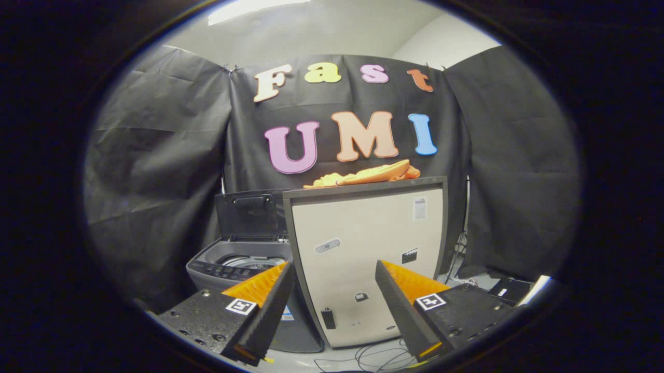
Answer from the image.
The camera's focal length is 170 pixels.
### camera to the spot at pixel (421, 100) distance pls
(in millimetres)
around 810 millimetres

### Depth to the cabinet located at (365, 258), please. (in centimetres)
around 35.6 centimetres

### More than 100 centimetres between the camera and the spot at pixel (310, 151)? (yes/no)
no

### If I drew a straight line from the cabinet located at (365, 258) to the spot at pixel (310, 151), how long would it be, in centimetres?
around 66.6 centimetres

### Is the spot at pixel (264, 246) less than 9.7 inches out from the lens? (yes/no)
no

